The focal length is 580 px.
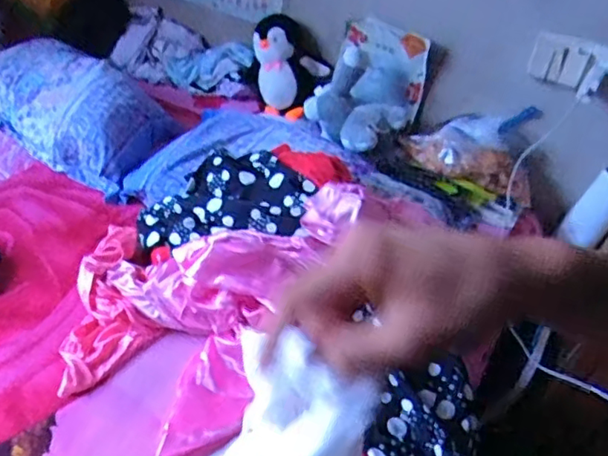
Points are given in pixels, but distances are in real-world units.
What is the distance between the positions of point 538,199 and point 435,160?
0.219m

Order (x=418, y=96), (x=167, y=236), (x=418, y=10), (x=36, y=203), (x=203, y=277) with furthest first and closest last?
(x=418, y=10) > (x=418, y=96) > (x=36, y=203) > (x=167, y=236) > (x=203, y=277)

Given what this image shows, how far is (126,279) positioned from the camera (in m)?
0.975

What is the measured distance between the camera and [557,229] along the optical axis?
125.0 cm

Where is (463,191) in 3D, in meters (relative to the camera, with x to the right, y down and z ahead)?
(0.325, -0.076, 1.227)

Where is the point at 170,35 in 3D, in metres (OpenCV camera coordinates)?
(-0.365, -0.527, 1.567)

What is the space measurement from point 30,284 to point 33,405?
270mm

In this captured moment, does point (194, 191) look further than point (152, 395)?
Yes

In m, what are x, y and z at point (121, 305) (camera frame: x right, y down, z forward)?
(-0.303, 0.129, 0.946)

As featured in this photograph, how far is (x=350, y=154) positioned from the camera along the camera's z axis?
125.5cm

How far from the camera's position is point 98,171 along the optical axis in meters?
1.222

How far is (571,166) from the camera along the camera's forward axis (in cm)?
119.7

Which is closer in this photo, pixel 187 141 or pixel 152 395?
pixel 152 395

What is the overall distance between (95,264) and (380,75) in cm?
76.1

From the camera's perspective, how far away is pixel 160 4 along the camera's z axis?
1.595 m

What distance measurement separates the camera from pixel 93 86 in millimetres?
1293

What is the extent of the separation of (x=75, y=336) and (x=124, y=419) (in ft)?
0.540

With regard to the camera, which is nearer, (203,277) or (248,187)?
(203,277)

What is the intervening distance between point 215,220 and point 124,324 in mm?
240

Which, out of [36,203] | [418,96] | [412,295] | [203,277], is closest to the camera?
[412,295]

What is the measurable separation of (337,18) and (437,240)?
129.3 cm

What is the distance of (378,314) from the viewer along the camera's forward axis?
269mm

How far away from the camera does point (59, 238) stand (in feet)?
3.653
